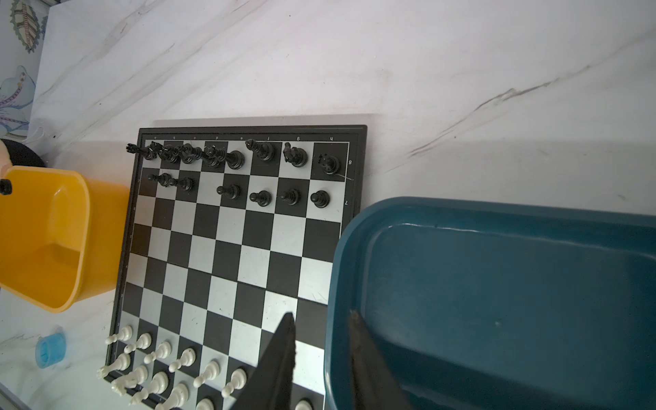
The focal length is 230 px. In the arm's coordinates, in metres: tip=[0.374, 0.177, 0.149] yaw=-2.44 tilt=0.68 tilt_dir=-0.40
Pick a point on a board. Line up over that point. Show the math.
Board: pixel (224, 262)
Where the gripper would land: (363, 270)
Error right in the picture ≈ -0.151 m
Error up in the picture ≈ 0.002 m
Picture right, in the arm's axes = (cos(yaw), sin(yaw)) = (cos(-2.44), sin(-2.44)) = (-0.764, -0.645)
Picture up, in the arm's axes = (-sin(yaw), cos(yaw)) = (0.645, -0.764)
Move = error right · picture right + error up · picture up = -0.151 · (-0.764, -0.645) + 0.002 · (0.645, -0.764) = (0.117, 0.096) m
Target = tip + move = (0.374, 0.177) + (0.117, 0.096) = (0.491, 0.273) m
Distance to move = √(0.117² + 0.096²) = 0.151 m
Lined up to begin with (within 0.02 m)? 0.151 ≥ 0.02, so no
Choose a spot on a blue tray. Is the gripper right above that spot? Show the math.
Blue tray: pixel (504, 299)
Where the gripper would land: (363, 270)
Error right in the picture ≈ 0.109 m
Error up in the picture ≈ -0.017 m
Picture right, in the arm's axes = (cos(yaw), sin(yaw)) = (cos(-2.44), sin(-2.44)) = (-0.764, -0.645)
Picture up, in the arm's axes = (-sin(yaw), cos(yaw)) = (0.645, -0.764)
Move = error right · picture right + error up · picture up = 0.109 · (-0.764, -0.645) + (-0.017) · (0.645, -0.764) = (-0.094, -0.057) m
Target = tip + move = (0.374, 0.177) + (-0.094, -0.057) = (0.280, 0.120) m
Distance to move = √((-0.094)² + (-0.057)²) = 0.110 m
Lined up (within 0.02 m)? 0.110 ≥ 0.02, so no
